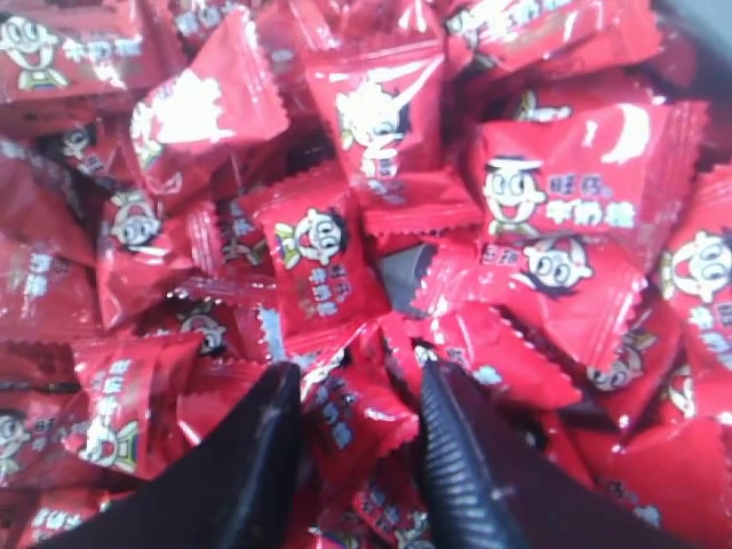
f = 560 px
Pixel (109,324) is at a depth of 13.2 cm.
Pixel (700,52) lies at roughly 9.4 cm from the camera.
Pixel (56,435) has a depth from the camera of 13.5 cm.
Pixel (289,394) sits 10.0 cm from the camera.
The distance between the camera and pixel (614,152) comes out to 9.6 cm.
The range from the camera to pixel (236,478) is 7.4 cm.
